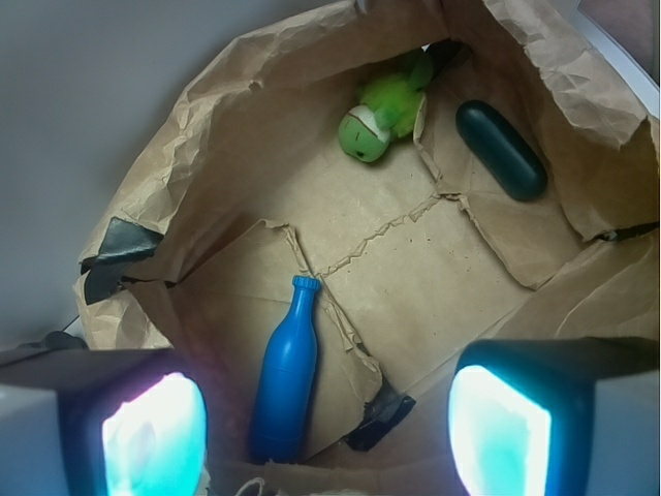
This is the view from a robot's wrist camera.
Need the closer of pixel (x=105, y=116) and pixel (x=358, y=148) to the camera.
It looks like pixel (x=105, y=116) is nearer.
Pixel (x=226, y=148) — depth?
It's about 20.8 centimeters away.
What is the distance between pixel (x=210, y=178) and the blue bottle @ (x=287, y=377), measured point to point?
Estimated: 13.3 centimeters.
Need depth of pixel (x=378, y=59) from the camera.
Roughly 18.4 centimeters.
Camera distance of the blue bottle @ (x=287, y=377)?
Close to 20.5 centimeters.
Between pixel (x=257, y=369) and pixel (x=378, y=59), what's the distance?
Around 20.7 centimeters.
